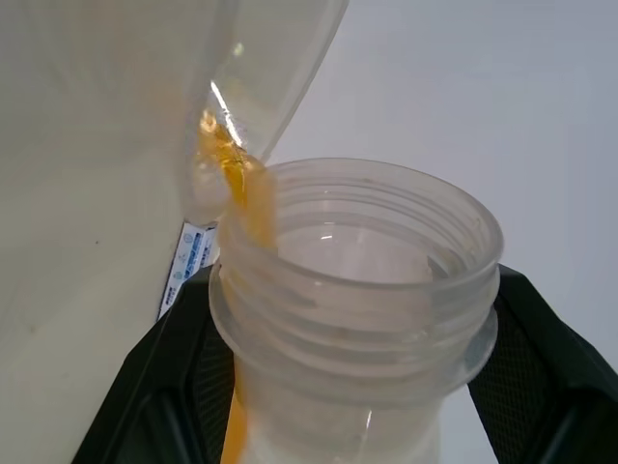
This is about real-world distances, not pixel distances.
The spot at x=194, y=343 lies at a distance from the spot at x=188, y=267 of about 0.492 metres.
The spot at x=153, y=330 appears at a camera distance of 0.067 metres.
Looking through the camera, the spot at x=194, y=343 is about 0.064 metres away.
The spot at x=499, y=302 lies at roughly 0.074 metres from the camera.
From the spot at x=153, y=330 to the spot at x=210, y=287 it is 0.012 metres.
